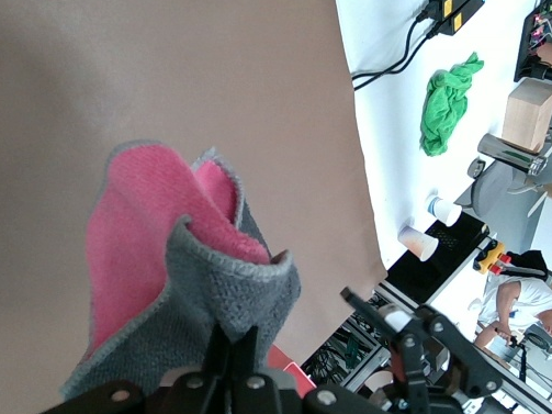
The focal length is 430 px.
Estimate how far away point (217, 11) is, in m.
0.519
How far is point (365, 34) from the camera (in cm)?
71.5
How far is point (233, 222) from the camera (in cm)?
17.6
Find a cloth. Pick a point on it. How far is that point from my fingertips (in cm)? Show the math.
Where the fingertips would meet: pixel (235, 366), depth ≈ 16.4 cm
Cloth: pixel (446, 102), depth ≈ 97.4 cm
Forward = object depth − fingertip depth = 97.4 − 16.4 = 81.0 cm
Right of the fingertips ≈ 43.3 cm
Down from the fingertips ≈ -29.9 cm
Total distance = √(forward² + right² + down²) = √(81.0² + 43.3² + (-29.9)²) = 96.6 cm
